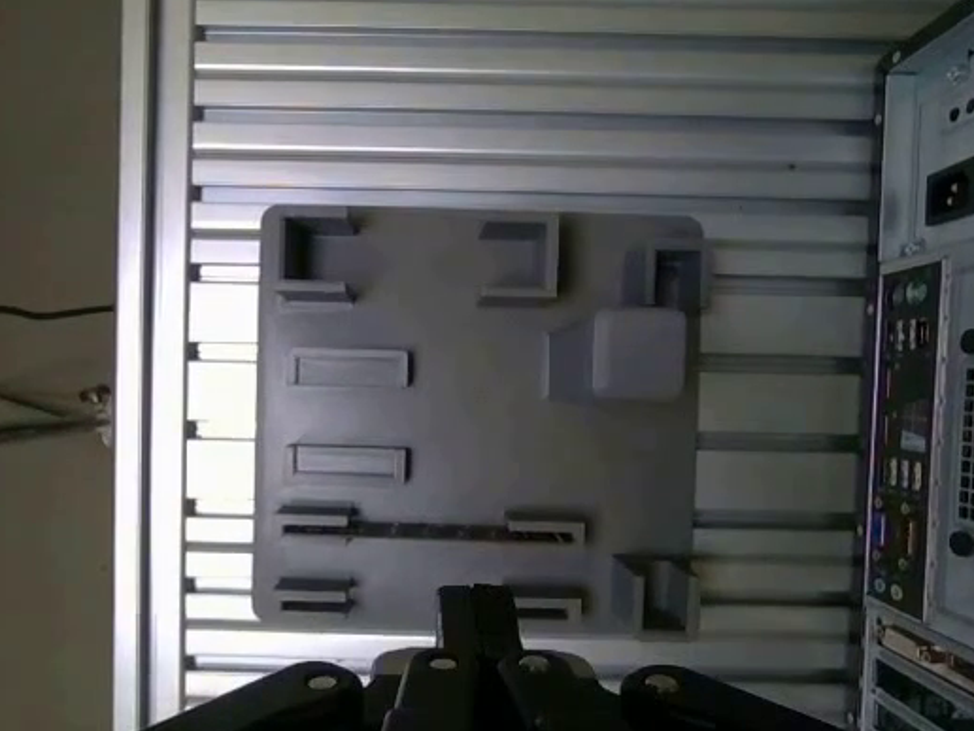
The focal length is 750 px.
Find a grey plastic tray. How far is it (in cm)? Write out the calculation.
Location: (478, 407)
Edges: (259, 415), (694, 428)
Span in the image = sqrt((694 - 259)^2 + (428 - 415)^2) = 435 px
Real span: about 21.4 cm
Distance from the camera = focal length * real span / span in the image = 750 * 21.4 / 435 = 36.9 cm
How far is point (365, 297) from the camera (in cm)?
36.4
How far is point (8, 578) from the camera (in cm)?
114.9
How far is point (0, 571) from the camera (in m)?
1.15
